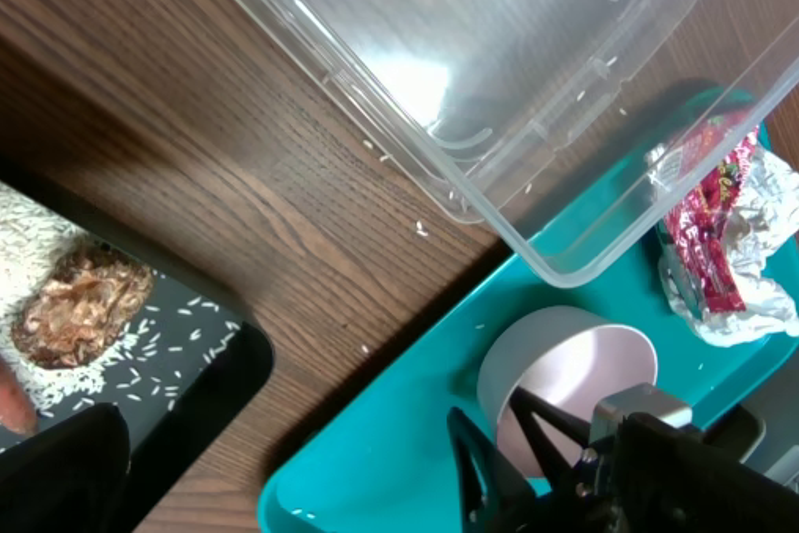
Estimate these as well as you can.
lens-to-brown chunk at (90, 299) distance: 218 mm.
the black tray at (173, 436) lateral offset from jaws: 107 mm left.
fingertip-to-brown chunk at (90, 299) lateral offset: 120 mm left.
Hand cam up/down from the tool axis for the black tray at (173, 436): Down.
the teal tray at (368, 480) distance from fingertips: 289 mm.
